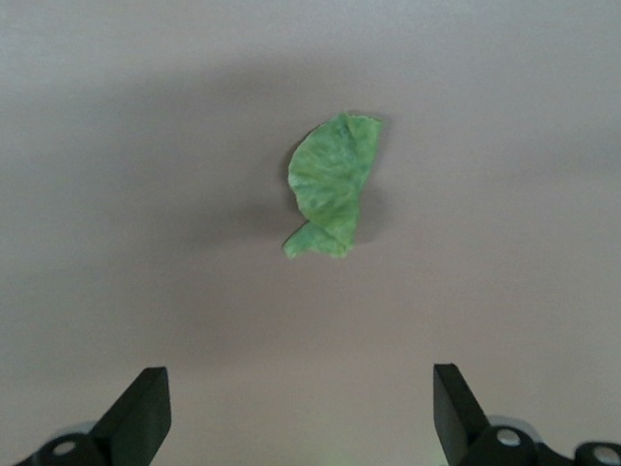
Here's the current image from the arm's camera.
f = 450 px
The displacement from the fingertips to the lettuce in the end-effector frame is 13 mm to the right, 53 mm up and 220 mm forward.
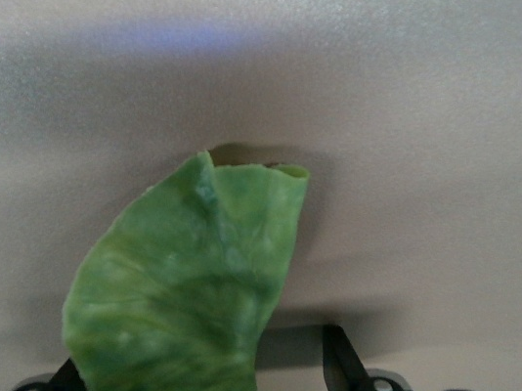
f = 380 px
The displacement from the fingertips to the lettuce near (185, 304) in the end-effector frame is 6 mm to the left, 35 mm up and 51 mm back.
